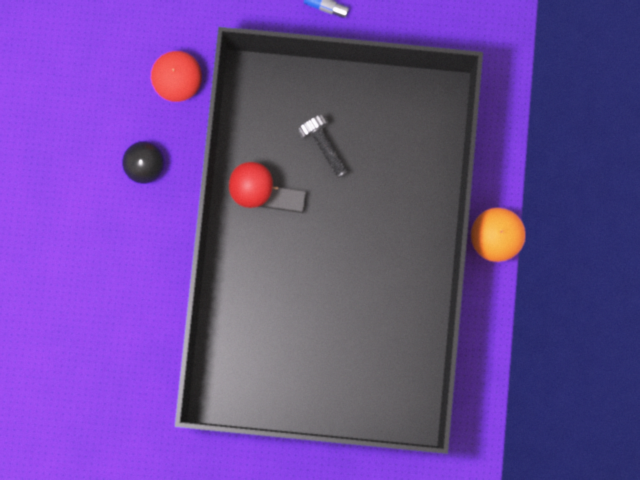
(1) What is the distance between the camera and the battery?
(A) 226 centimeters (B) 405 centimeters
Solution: A
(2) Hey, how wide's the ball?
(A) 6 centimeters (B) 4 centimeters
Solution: A
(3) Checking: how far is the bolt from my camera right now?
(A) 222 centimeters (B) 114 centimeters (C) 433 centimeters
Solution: A
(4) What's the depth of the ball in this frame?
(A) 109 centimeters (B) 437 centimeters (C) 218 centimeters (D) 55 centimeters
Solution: C
